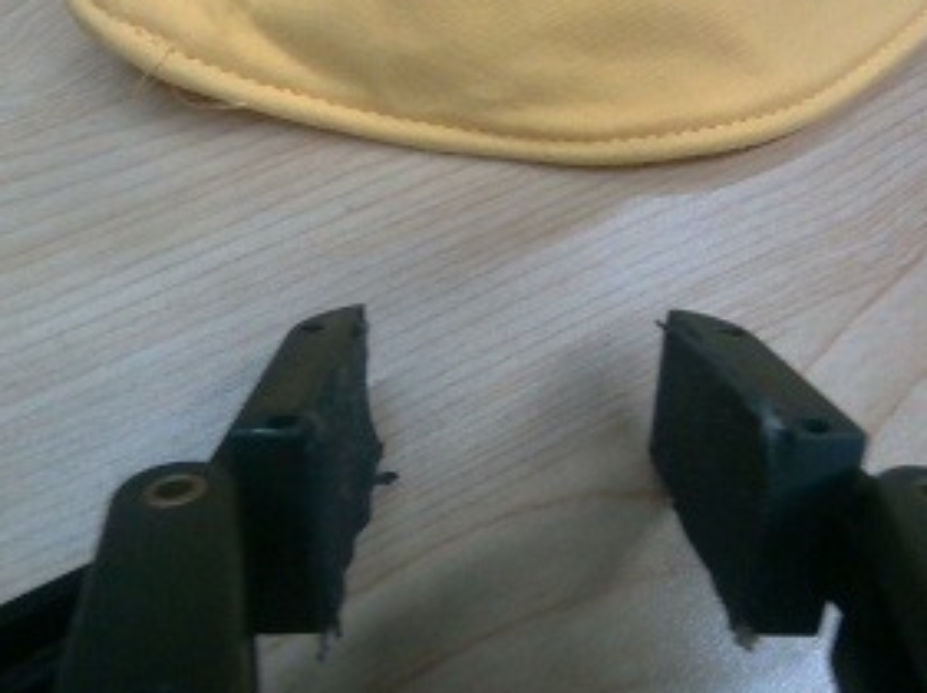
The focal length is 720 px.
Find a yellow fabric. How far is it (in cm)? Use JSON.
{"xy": [549, 57], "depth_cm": 11.7}
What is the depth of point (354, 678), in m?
0.098
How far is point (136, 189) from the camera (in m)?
0.127
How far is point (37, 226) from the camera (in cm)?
12.4
